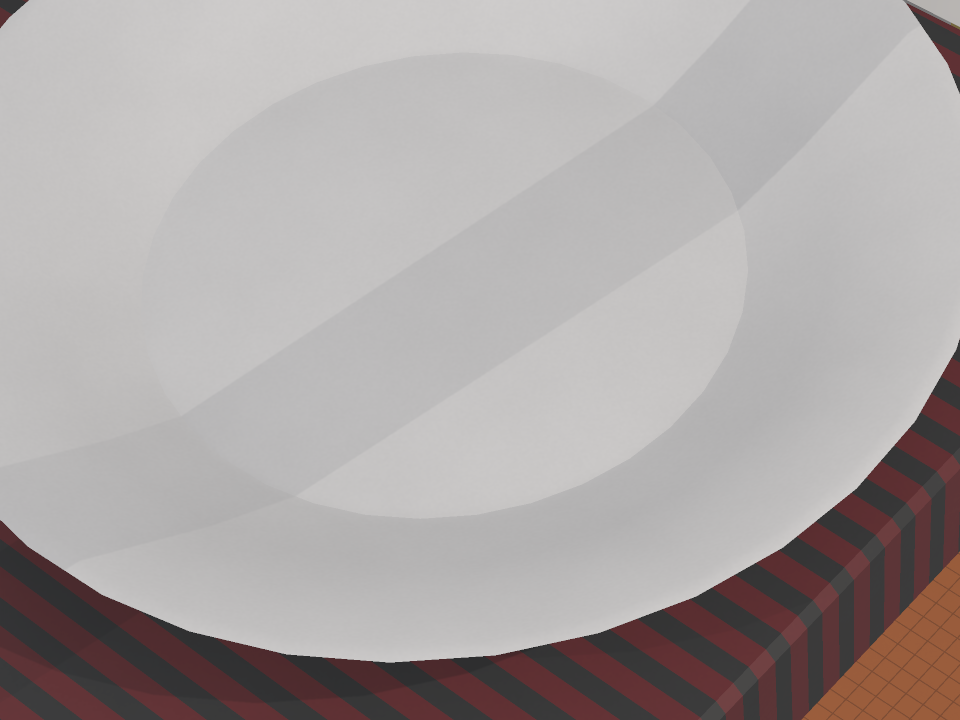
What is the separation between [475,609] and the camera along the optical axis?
0.573 metres

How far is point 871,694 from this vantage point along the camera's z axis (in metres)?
1.362

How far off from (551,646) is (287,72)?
143mm

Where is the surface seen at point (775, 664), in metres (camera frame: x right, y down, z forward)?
(0.050, 0.052, 0.586)

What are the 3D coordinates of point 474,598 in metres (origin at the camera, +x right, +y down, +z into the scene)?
(-0.001, 0.040, 0.577)

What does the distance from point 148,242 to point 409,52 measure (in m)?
0.067

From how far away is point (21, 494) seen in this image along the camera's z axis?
592 millimetres

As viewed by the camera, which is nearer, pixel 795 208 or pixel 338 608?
pixel 338 608

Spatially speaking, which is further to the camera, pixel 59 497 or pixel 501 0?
pixel 501 0

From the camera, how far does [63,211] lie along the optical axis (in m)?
0.647

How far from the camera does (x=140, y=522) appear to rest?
59.4cm

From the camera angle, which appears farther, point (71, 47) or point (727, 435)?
point (71, 47)

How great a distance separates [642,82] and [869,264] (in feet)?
0.228

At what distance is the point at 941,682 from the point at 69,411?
79.9cm

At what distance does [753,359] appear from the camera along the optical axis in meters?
0.616

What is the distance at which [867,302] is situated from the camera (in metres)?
0.612

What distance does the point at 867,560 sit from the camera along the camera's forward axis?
0.596 metres

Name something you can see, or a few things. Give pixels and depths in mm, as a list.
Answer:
- plate (459, 302): 633 mm
